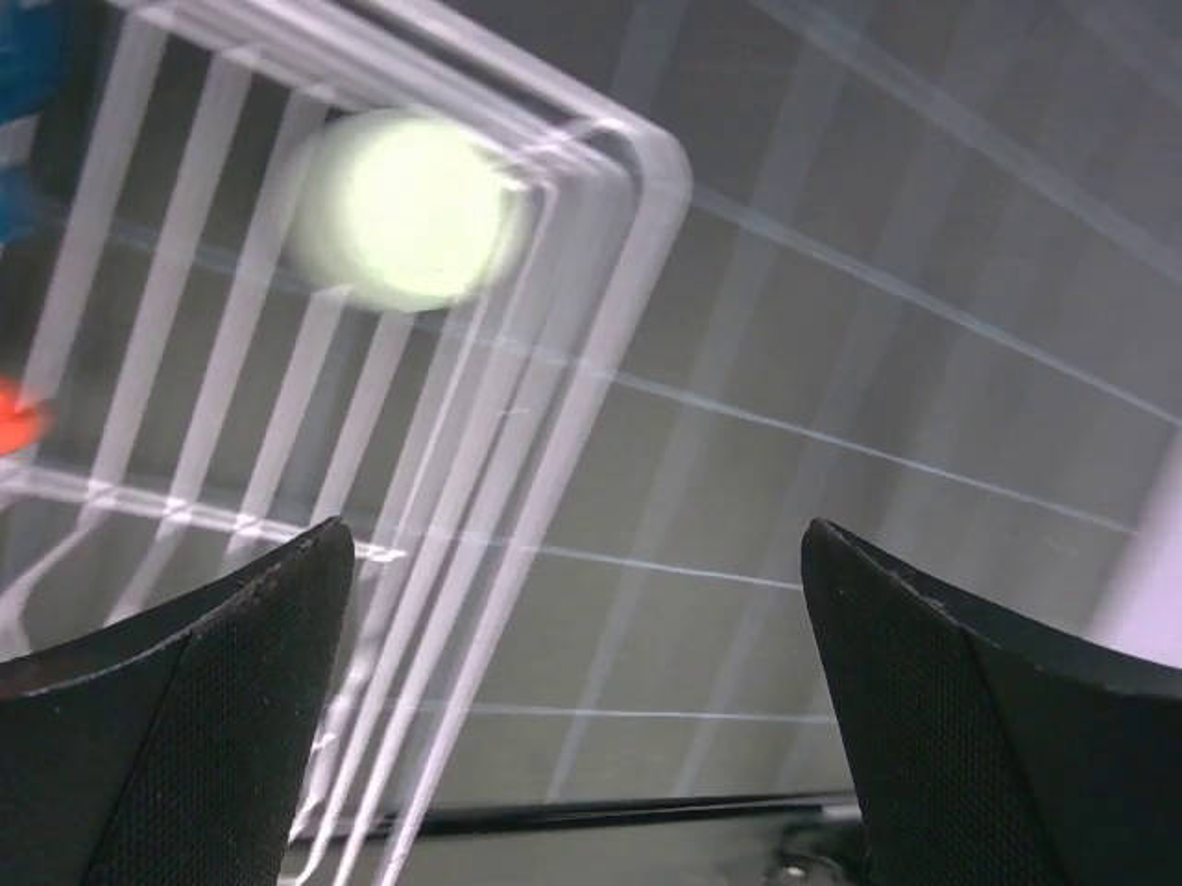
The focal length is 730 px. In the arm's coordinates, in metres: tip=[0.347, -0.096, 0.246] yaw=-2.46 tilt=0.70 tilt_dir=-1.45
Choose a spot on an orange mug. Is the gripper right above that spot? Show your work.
Orange mug: at (12, 416)
Going straight down, the gripper lands at: (386, 354)
Error right in the image ≈ -0.138 m
Error up in the image ≈ -0.002 m
Image right, in the arm's axes = (cos(yaw), sin(yaw)) = (cos(-2.46), sin(-2.46)) = (-0.777, -0.630)
Image up, in the arm's axes = (-sin(yaw), cos(yaw)) = (0.630, -0.777)
Move = error right × image right + error up × image up = -0.138 × (-0.777, -0.630) + (-0.002) × (0.630, -0.777) = (0.106, 0.088) m
Target = tip + move = (0.347, -0.096) + (0.106, 0.088) = (0.453, -0.008) m
Length of the move = √(0.106² + 0.088²) = 0.138 m
Lined up (within 0.02 m)? 0.138 ≥ 0.02, so no
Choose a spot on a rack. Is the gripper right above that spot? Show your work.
Rack: at (610, 277)
Going straight down, the gripper lands at: (386, 354)
Error right in the image ≈ 0.122 m
Error up in the image ≈ 0.033 m
Image right, in the arm's axes = (cos(yaw), sin(yaw)) = (cos(-2.46), sin(-2.46)) = (-0.777, -0.630)
Image up, in the arm's axes = (-sin(yaw), cos(yaw)) = (0.630, -0.777)
Move = error right × image right + error up × image up = 0.122 × (-0.777, -0.630) + 0.033 × (0.630, -0.777) = (-0.074, -0.103) m
Target = tip + move = (0.347, -0.096) + (-0.074, -0.103) = (0.273, -0.199) m
Length of the move = √((-0.074)² + (-0.103)²) = 0.127 m
Lined up (within 0.02 m)? 0.127 ≥ 0.02, so no
